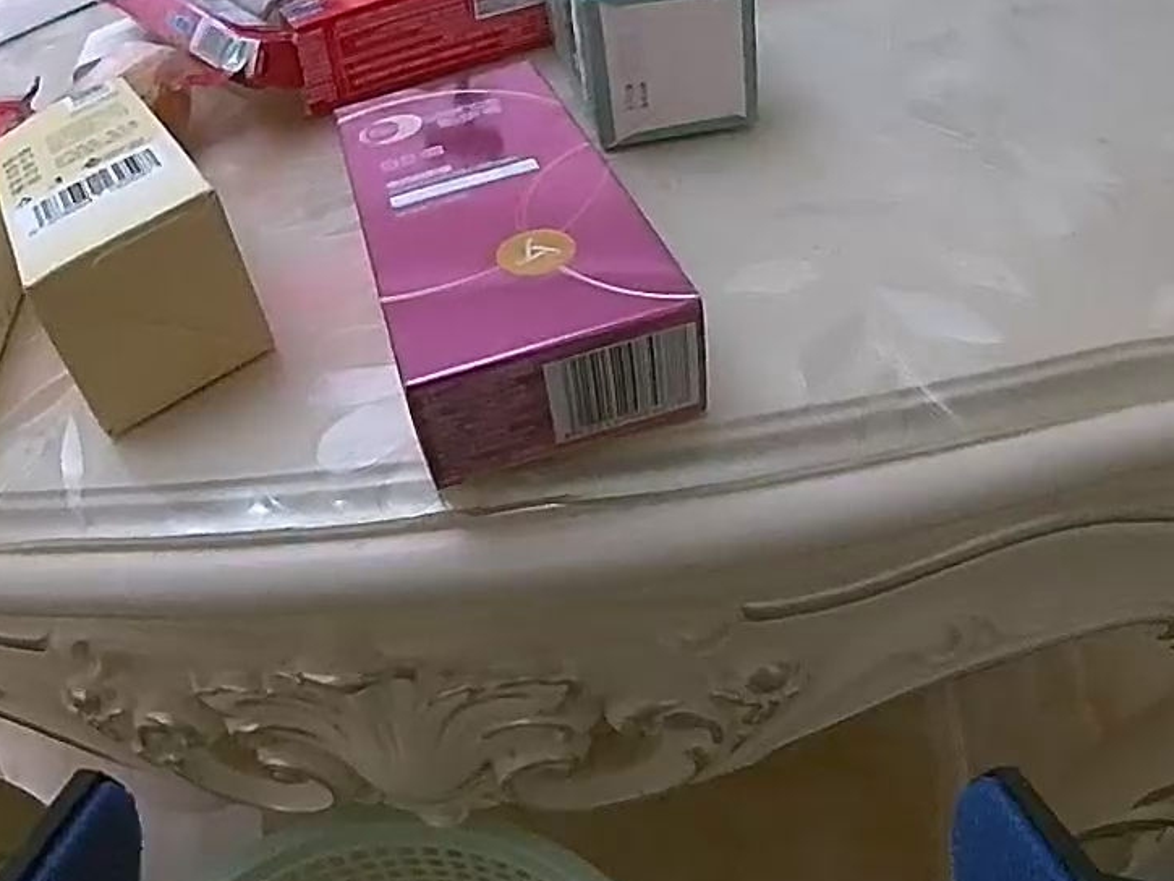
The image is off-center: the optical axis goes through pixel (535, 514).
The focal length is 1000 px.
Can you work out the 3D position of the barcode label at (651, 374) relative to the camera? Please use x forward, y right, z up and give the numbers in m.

[0.186, 0.019, 0.023]

